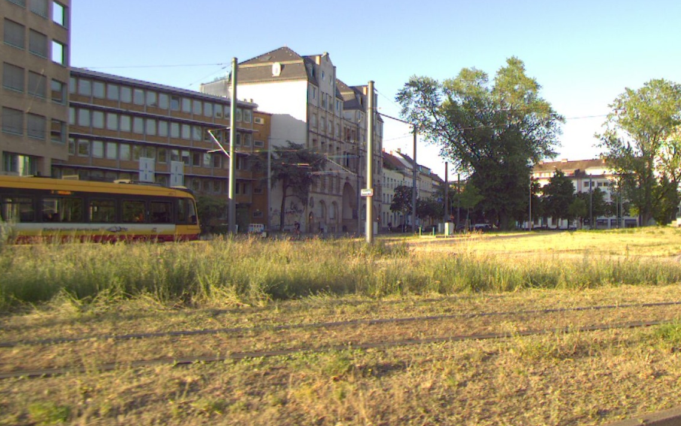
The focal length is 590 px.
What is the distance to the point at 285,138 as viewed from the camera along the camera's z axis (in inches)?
3078

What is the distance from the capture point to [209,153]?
7478cm

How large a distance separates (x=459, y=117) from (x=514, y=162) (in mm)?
8336

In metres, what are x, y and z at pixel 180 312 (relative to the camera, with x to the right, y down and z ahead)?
(-2.18, 1.31, 8.24)

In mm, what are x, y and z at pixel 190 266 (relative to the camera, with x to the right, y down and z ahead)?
(-2412, 828, 9722)

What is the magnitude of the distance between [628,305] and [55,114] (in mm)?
56827

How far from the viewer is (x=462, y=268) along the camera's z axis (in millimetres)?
13136

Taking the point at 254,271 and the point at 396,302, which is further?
the point at 254,271

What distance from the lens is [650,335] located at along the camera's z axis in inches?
266

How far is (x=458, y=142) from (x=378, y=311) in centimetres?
6519

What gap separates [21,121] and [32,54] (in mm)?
5843

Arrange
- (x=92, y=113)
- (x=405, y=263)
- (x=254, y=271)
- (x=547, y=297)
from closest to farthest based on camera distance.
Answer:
(x=547, y=297) < (x=254, y=271) < (x=405, y=263) < (x=92, y=113)

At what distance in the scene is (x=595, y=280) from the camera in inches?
501

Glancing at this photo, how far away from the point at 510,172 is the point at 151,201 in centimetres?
4842

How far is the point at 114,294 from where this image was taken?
9.04m

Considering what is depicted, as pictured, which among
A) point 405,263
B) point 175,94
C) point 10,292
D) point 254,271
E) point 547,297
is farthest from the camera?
point 175,94

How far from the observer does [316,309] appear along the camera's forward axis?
8.67 m

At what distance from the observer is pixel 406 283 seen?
11.2 m

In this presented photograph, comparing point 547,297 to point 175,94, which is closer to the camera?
point 547,297

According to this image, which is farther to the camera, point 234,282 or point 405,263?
point 405,263

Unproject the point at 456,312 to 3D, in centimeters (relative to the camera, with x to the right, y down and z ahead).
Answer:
(171, 140, 856)

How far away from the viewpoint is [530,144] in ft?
254

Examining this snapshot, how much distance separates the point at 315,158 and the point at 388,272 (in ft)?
216
